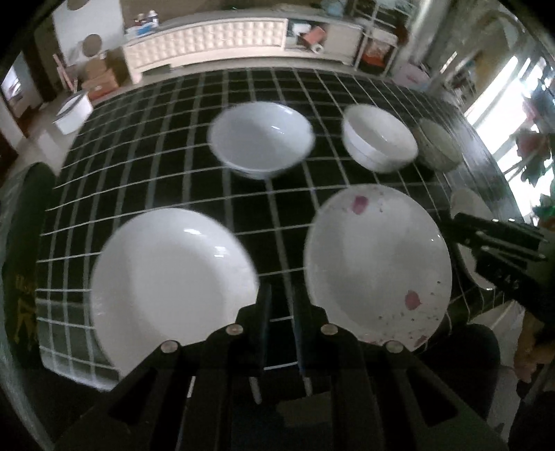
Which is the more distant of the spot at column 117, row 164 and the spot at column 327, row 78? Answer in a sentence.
The spot at column 327, row 78 is deeper.
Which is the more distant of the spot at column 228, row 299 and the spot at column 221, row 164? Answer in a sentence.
The spot at column 221, row 164 is deeper.
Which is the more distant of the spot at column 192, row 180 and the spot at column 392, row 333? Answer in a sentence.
The spot at column 192, row 180 is deeper.
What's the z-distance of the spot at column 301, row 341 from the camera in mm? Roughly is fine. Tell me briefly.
Close to 74 millimetres.
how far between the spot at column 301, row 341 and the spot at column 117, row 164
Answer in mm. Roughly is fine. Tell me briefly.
Roughly 338 millimetres.
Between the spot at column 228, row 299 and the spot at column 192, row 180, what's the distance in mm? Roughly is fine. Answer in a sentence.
I get 150 millimetres.
